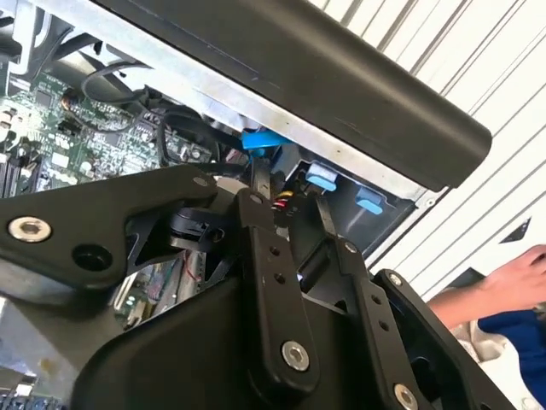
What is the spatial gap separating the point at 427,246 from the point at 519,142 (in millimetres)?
156

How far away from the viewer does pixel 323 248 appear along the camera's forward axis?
12.8cm

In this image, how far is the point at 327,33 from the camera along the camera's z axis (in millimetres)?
132

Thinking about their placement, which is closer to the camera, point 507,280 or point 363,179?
point 363,179

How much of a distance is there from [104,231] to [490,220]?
0.457m

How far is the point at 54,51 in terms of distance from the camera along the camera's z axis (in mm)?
166

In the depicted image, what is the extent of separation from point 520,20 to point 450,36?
0.188 feet

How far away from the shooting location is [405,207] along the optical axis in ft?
0.615

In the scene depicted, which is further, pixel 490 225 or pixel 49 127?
pixel 490 225

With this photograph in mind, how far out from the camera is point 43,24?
13.8cm

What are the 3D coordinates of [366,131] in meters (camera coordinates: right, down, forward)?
(0.042, -0.032, 0.151)

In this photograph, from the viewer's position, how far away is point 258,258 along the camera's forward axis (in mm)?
87

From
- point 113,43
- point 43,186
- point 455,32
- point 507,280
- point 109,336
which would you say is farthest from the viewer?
point 507,280

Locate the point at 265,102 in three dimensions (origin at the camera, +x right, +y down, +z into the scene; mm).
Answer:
(-3, -42, 141)

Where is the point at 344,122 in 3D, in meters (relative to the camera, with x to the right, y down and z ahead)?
(0.032, -0.035, 0.147)

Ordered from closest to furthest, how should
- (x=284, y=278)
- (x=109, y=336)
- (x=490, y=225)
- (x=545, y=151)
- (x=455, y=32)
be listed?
(x=109, y=336) < (x=284, y=278) < (x=455, y=32) < (x=545, y=151) < (x=490, y=225)

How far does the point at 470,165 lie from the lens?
6.45 inches

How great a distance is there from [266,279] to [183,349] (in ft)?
0.083

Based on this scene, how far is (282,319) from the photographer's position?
0.237ft

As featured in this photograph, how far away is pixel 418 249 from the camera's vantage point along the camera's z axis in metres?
0.433

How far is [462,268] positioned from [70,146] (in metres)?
0.495

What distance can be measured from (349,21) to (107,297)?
0.925 feet
